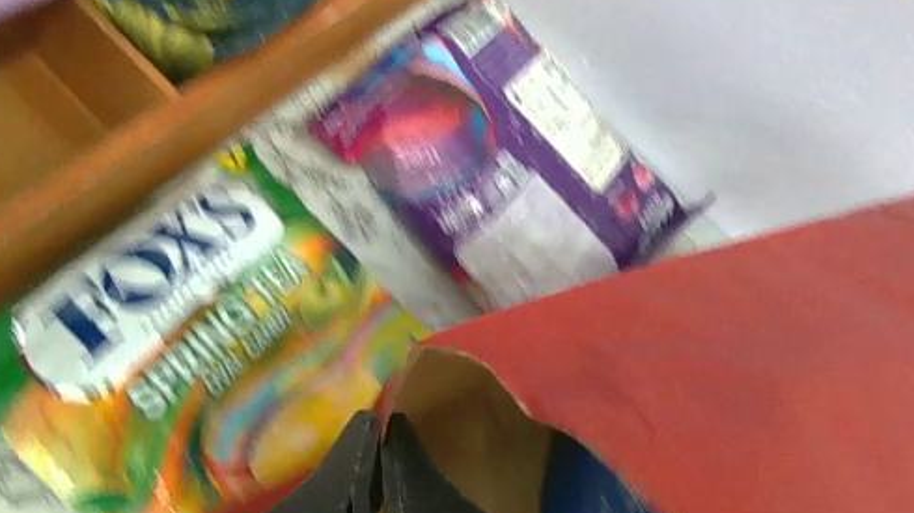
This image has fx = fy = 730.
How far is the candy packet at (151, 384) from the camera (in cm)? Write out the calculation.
Actual span ≈ 11.6 cm
Edges: (51, 482), (318, 224)
Apparent span = √((318 − 51)² + (482 − 224)²) = 371 px
Distance from the camera = focal length × actual span / apparent span = 730 × 11.6 / 371 = 22.8 cm
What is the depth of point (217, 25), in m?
0.231
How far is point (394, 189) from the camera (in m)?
0.296
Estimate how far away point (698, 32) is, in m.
0.328
